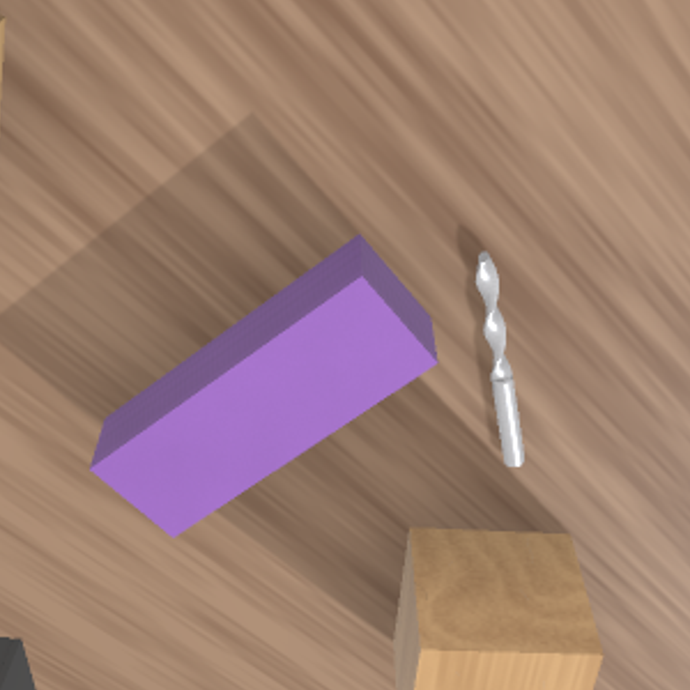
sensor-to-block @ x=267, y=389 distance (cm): 26.2
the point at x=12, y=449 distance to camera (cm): 29.8
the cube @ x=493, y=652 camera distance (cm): 27.2
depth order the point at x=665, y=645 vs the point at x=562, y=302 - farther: point at x=665, y=645
